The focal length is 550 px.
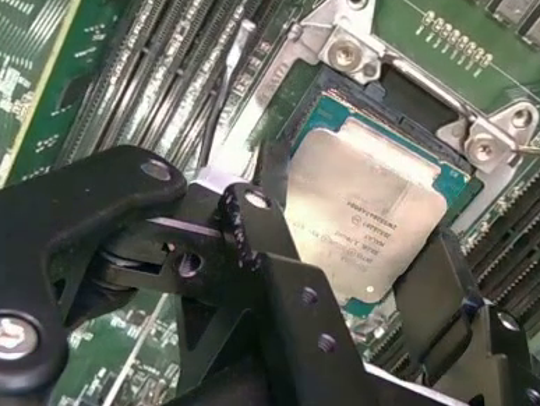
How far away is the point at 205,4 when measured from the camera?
14.8 cm

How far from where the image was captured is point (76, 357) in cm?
20.7

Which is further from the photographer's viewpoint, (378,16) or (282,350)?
(378,16)

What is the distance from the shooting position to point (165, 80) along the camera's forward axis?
157 mm

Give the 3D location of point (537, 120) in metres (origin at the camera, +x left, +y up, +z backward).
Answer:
(-0.074, 0.023, -0.149)

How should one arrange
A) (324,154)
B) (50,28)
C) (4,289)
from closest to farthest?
(4,289), (324,154), (50,28)

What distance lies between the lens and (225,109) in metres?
0.160

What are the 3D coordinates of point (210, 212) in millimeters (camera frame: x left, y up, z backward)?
(12, -2, -113)

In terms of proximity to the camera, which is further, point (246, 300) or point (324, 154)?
point (324, 154)

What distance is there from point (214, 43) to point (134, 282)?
76 mm

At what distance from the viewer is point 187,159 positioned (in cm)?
16.7

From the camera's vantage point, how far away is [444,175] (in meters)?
0.140

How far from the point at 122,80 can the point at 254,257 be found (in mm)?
87

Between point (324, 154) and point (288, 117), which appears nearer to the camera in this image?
point (324, 154)

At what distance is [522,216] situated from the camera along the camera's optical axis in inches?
6.40

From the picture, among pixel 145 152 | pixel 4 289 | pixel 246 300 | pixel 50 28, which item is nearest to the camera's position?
pixel 4 289

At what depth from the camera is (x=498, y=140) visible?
149 millimetres

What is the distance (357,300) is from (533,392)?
67 millimetres

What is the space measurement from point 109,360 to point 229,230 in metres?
0.125

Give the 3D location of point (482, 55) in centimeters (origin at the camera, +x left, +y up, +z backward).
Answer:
(-5.7, 3.9, -14.6)

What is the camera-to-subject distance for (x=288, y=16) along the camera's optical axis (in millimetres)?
148

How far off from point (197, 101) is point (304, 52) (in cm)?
3.3

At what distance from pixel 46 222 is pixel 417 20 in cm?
10.7
